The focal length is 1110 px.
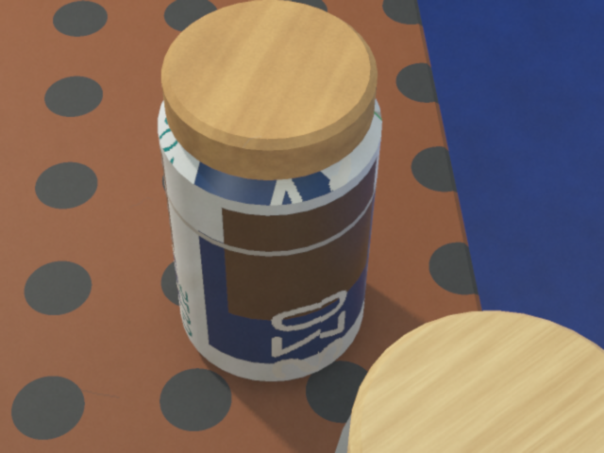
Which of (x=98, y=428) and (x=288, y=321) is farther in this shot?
(x=98, y=428)

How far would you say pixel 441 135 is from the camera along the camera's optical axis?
427 mm

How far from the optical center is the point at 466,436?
0.658 feet

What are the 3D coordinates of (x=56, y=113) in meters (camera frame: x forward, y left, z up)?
(0.432, 0.096, 0.044)

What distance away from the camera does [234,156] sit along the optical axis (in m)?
0.274

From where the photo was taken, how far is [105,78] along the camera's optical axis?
1.457 feet

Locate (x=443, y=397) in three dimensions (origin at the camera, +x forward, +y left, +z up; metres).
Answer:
(0.205, -0.026, -0.032)

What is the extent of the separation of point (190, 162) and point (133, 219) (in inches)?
4.57

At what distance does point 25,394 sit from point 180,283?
0.064 meters

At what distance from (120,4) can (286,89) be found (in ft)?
0.703

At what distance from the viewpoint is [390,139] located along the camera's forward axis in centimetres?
42.6

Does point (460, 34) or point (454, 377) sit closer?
point (454, 377)

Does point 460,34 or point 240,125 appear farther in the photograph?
point 460,34

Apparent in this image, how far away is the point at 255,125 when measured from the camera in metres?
0.273

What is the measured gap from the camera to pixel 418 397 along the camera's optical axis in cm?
20.5

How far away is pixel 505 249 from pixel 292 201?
94.6cm

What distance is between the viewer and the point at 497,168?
1276 mm
